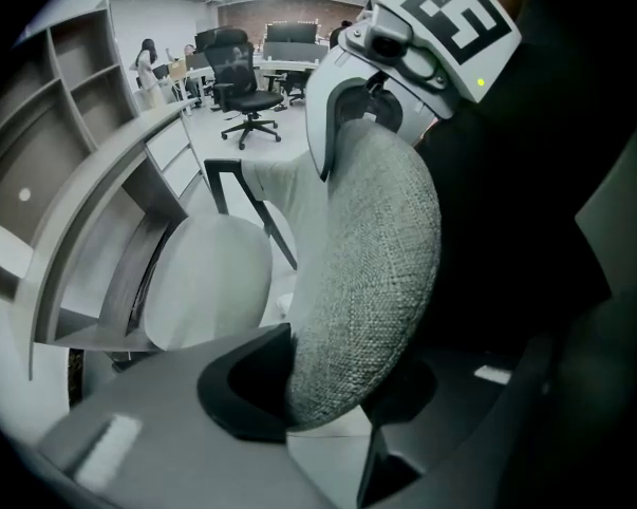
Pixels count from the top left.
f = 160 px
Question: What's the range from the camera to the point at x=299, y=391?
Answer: about 6.9cm

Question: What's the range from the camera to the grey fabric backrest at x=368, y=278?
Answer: about 6.4cm

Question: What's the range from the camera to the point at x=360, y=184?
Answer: about 9.3cm

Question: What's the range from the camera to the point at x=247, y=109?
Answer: about 106.7cm

